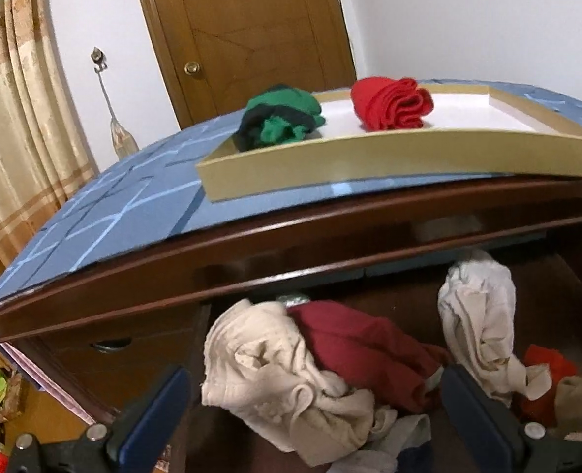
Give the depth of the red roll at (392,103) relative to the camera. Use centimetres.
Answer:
The red roll at (392,103) is at a depth of 23.9 centimetres.
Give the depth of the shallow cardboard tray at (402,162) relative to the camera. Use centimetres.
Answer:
The shallow cardboard tray at (402,162) is at a depth of 17.3 centimetres.
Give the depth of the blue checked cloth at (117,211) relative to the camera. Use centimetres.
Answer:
The blue checked cloth at (117,211) is at a depth of 27.7 centimetres.
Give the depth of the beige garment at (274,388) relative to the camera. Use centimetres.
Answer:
The beige garment at (274,388) is at a depth of 17.3 centimetres.
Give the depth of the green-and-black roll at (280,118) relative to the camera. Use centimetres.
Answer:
The green-and-black roll at (280,118) is at a depth of 25.7 centimetres.
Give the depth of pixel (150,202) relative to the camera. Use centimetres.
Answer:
Pixel (150,202) is at a depth of 25.6 centimetres.
